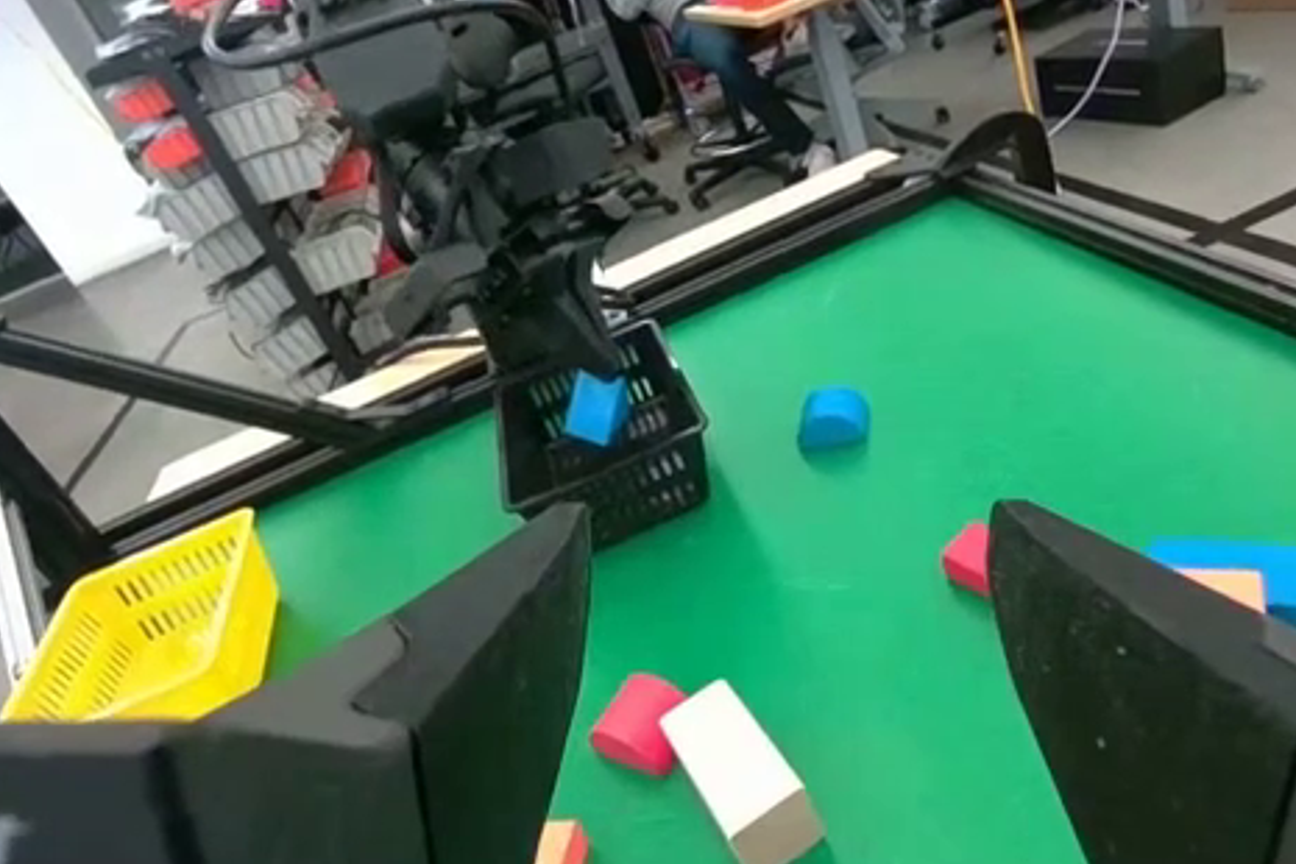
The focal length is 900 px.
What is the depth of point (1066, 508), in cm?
38.6
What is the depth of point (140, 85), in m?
2.315
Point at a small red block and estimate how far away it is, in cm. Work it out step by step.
Pixel: (628, 739)
Endpoints: (625, 763), (665, 683)
Size in the image = sqrt((665 - 625)^2 + (763 - 683)^2) = 89 px
Physical size ≈ 3.3 cm
Distance from the camera = focal length * physical size / size in the image = 900 * 3.3 / 89 = 33.4 cm
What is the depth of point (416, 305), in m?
0.427
